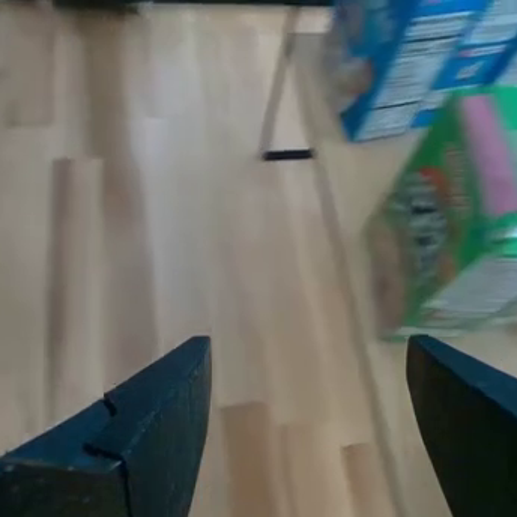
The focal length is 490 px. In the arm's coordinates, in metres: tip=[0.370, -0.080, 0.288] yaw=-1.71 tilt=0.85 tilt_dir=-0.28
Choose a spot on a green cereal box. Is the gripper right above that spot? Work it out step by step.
Green cereal box: pixel (475, 227)
Spot straight below the gripper: (223, 474)
Gap right in the image ≈ 0.073 m
Gap up in the image ≈ 0.064 m
Image right, in the arm's axes = (cos(yaw), sin(yaw)) = (cos(-1.71), sin(-1.71)) = (-0.139, -0.990)
Image up, in the arm's axes = (-sin(yaw), cos(yaw)) = (0.990, -0.139)
Move = gap right × image right + gap up × image up = 0.073 × (-0.139, -0.990) + 0.064 × (0.990, -0.139) = (0.053, -0.081) m
Goal = tip + move = (0.370, -0.080) + (0.053, -0.081) = (0.423, -0.161) m
Length of the move = √(0.053² + (-0.081)²) = 0.097 m
Lined up (within 0.02 m)? 0.097 ≥ 0.02, so no
